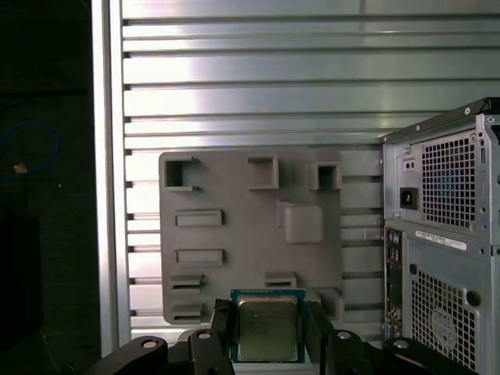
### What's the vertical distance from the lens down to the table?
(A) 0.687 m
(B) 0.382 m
(B)

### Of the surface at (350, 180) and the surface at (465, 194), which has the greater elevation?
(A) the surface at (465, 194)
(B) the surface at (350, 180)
(A)

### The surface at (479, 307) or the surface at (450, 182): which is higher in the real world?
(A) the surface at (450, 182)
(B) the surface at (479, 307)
(B)

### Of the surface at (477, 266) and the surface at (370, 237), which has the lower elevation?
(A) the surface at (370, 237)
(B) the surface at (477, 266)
(A)

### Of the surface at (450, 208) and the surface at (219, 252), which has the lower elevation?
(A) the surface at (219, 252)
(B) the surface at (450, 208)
(A)

